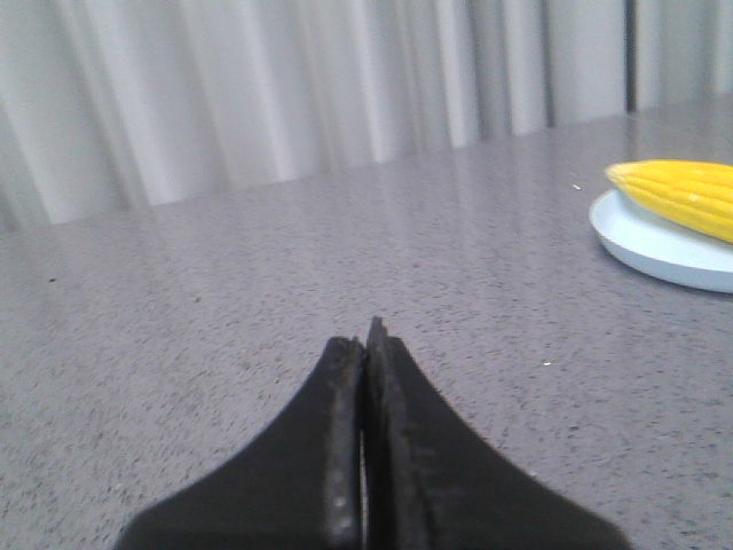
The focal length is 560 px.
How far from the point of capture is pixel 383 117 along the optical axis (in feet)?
2.423

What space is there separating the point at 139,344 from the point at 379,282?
7.00 inches

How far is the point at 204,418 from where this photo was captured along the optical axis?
12.18 inches

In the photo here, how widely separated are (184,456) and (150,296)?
22.1cm

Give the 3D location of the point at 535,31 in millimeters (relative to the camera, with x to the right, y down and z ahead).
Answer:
(218, -282, 733)

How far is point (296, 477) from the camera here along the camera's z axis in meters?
0.067

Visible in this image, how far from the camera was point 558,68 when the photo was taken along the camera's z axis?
2.522 ft

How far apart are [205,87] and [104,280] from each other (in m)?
0.289

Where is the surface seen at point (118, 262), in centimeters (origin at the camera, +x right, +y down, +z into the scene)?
(-24.8, 1.3, 56.3)

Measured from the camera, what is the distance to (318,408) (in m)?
0.088

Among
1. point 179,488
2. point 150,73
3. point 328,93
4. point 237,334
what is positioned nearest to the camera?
point 179,488

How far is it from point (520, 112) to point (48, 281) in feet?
1.973

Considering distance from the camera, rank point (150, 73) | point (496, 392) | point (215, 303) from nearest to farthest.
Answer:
1. point (496, 392)
2. point (215, 303)
3. point (150, 73)

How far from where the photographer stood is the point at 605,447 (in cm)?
24.5

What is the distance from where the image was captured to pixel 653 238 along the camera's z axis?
40.8 centimetres

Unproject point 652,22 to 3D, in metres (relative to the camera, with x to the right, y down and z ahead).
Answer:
(0.370, -0.295, 0.737)

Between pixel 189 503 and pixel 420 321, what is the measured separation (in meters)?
0.308

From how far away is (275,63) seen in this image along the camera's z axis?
694mm

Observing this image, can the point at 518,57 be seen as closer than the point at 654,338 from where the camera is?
No

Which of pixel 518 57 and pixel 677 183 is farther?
pixel 518 57

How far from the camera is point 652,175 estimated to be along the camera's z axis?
1.368 ft

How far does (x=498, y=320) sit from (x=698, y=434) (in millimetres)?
128
